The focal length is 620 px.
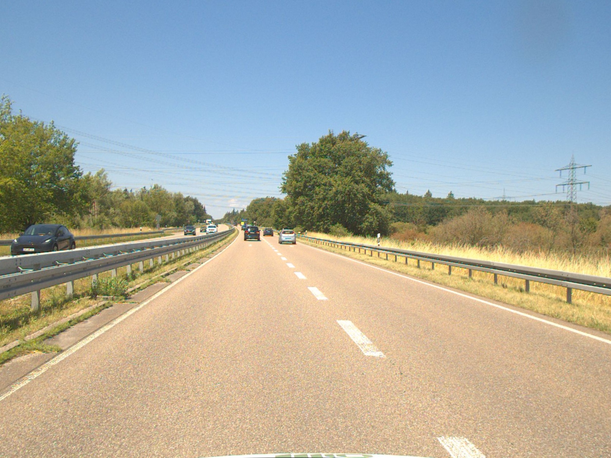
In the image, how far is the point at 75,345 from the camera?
807 cm

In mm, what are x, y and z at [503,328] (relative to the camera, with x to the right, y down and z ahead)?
(3139, 1507, 9889)

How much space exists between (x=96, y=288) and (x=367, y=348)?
24.0 feet

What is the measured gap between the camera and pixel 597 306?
12010 millimetres

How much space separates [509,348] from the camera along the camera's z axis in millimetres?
8164

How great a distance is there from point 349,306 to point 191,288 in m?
4.96

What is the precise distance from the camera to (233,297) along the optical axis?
45.3 feet

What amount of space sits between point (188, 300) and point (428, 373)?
7.57 meters

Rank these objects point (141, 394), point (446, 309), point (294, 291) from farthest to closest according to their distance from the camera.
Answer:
point (294, 291) → point (446, 309) → point (141, 394)

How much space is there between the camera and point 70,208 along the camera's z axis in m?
65.5

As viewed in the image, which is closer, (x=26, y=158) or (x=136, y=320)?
(x=136, y=320)

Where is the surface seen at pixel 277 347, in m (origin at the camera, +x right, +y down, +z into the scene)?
(-0.35, 1.45, 7.88)

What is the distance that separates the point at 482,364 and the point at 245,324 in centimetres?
404

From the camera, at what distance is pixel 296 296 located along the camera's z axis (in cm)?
1413

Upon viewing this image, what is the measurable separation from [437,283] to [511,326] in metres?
8.04

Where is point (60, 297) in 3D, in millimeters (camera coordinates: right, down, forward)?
(-4810, 1273, 11983)

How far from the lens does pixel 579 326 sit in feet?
33.5

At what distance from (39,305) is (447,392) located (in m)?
7.76

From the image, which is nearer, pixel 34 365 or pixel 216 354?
pixel 34 365

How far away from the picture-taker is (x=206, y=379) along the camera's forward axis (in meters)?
6.15

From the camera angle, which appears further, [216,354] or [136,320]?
[136,320]

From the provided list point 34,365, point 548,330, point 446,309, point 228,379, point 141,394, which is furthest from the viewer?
point 446,309

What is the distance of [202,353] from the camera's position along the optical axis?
7526 millimetres
